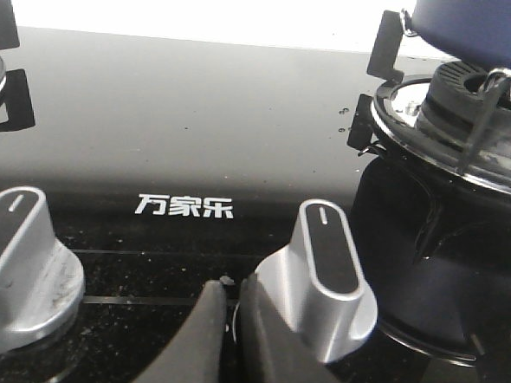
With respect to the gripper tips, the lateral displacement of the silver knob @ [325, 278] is 3 centimeters right.
